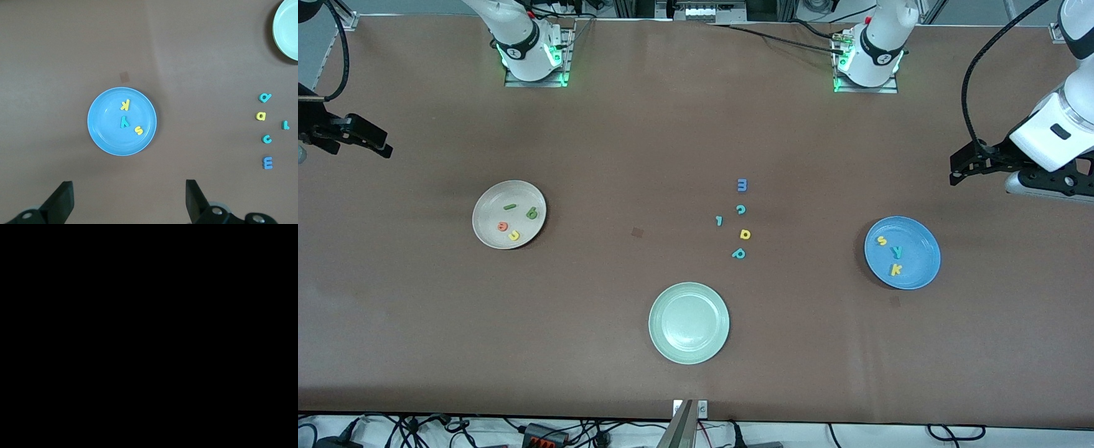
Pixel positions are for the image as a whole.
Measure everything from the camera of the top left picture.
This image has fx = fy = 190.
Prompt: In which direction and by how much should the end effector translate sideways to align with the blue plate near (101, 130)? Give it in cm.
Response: left: 11.0 centimeters

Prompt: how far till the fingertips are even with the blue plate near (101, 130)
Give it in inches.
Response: roughly 15.7 inches

